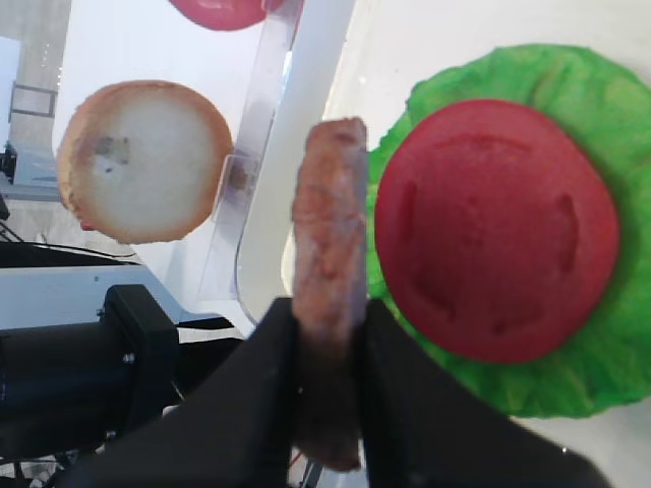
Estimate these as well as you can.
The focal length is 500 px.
Query: Checking: how far is the spot at pixel <576, 19> from my camera right now, in centimeters? Spell it out.
Result: Seventeen centimetres
Query: How much is the distance from the spot at pixel <359, 172> to the spot at pixel <326, 83>, in centimeters? Spell it out.
Result: Sixteen centimetres
Query: Looking at this photo, what's the depth of the spot at pixel <359, 172>, in centimeters? Spell it out.
Result: Eleven centimetres
Query: Give me the range from the camera to the spot at pixel <436, 378>. (in centimeters) Spell it out.
Result: Eight centimetres
Query: Could you check if the spot at pixel <126, 296> is closer to the camera than 80 centimetres? True or false?
Result: True
Query: Which is nearest the camera out of the spot at pixel <326, 83> and the spot at pixel <379, 360>?
Result: The spot at pixel <379, 360>
